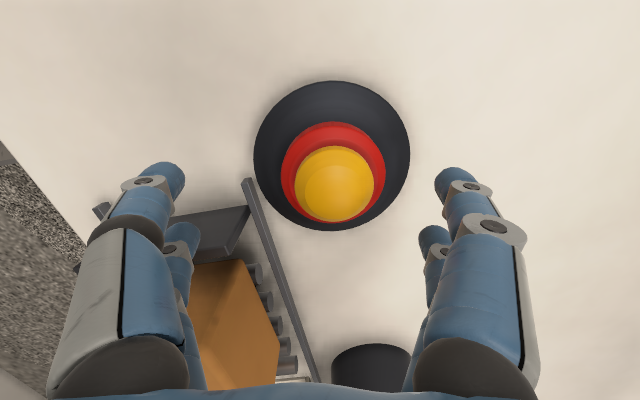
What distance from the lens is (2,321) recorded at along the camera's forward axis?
146.5 centimetres

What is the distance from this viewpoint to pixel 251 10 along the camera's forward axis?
0.15 meters

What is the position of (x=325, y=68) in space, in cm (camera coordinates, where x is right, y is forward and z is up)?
(0.4, 16.6, 9.2)

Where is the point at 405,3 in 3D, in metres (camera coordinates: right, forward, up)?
(0.054, 0.149, 0.123)

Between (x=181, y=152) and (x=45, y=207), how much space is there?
56.90 inches

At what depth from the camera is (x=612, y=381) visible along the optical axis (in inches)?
14.42

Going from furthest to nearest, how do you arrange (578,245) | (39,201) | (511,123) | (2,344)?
(2,344), (39,201), (578,245), (511,123)

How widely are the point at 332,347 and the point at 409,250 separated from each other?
185 millimetres

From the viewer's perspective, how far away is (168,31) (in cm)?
15.6

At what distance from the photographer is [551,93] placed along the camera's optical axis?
174 millimetres

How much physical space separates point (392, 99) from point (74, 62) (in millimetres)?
224

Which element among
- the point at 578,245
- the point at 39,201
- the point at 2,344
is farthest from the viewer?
the point at 2,344

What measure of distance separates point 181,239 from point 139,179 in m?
0.04

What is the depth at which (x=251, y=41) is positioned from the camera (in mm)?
159

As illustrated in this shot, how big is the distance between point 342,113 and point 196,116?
0.365ft

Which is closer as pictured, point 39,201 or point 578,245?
point 578,245

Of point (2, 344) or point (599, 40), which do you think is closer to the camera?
point (599, 40)

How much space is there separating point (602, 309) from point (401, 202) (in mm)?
305

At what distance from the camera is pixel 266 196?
199 millimetres

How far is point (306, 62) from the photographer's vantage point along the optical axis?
0.539 feet

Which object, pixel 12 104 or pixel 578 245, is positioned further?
pixel 578 245

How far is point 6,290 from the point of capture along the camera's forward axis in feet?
4.38

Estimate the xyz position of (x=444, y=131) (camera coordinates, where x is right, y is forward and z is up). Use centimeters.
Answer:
(9.8, 18.7, 5.4)
